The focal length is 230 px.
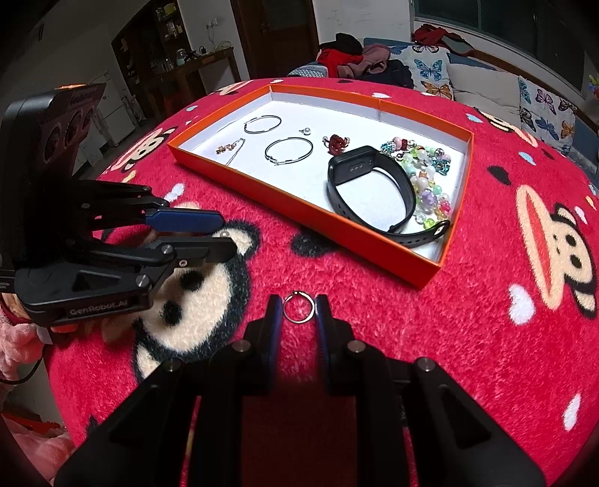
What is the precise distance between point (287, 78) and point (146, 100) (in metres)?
4.313

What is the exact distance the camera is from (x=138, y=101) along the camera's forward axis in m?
2.920

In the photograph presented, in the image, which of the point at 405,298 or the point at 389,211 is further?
the point at 389,211

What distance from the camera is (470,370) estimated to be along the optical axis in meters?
0.089

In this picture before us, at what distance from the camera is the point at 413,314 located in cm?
11.7

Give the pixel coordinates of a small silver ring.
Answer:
(298, 308)

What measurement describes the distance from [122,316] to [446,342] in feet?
0.742

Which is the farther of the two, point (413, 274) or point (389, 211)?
point (389, 211)

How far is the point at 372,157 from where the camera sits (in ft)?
0.564

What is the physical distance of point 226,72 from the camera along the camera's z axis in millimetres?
2022

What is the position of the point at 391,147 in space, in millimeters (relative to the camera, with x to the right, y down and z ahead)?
(89, -95, 196)

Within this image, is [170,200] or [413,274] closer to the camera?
[413,274]

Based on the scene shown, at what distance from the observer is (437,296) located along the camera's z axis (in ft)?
0.392

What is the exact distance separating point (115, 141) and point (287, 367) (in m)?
4.630

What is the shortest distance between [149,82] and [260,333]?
9.045 ft

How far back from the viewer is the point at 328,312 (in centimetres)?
10.6

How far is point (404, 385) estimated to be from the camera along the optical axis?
2.46 inches

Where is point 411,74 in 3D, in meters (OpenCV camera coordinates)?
(0.699, -1.069, 1.020)
